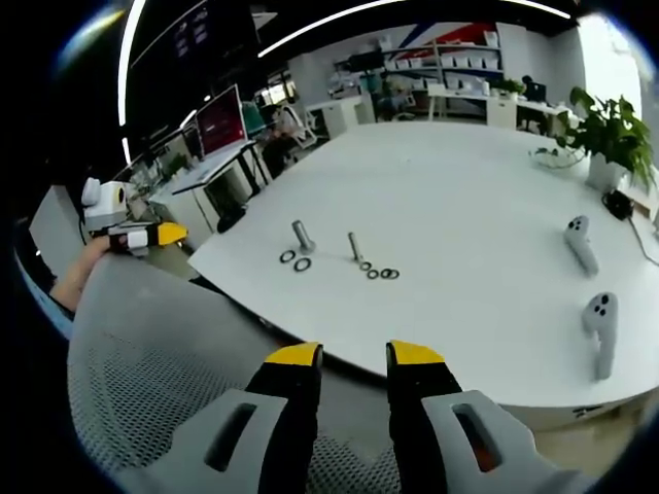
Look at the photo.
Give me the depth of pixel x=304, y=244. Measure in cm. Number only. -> 41.8
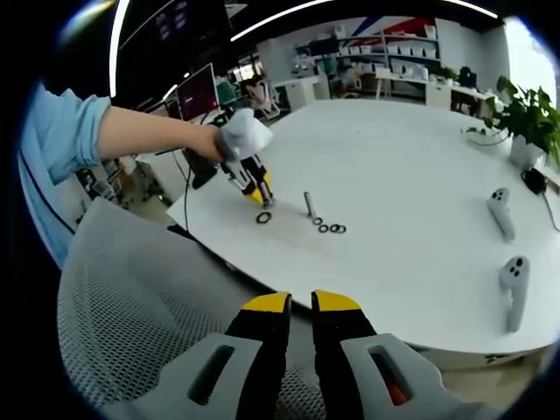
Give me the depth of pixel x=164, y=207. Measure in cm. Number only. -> 228.3
